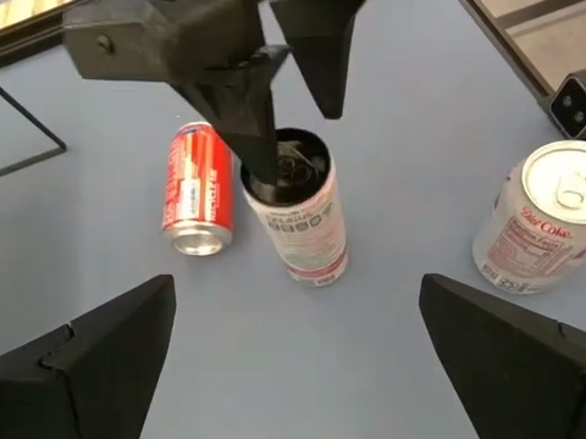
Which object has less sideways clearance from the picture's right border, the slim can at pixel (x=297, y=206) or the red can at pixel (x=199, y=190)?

The slim can.

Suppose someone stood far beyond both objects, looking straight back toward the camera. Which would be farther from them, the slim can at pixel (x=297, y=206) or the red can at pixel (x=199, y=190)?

The slim can.

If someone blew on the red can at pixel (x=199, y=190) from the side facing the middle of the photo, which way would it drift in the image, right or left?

Left.

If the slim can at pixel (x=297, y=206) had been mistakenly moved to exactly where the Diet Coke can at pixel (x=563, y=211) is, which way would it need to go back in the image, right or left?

Left.

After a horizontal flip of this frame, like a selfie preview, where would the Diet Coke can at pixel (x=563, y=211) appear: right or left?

Left.

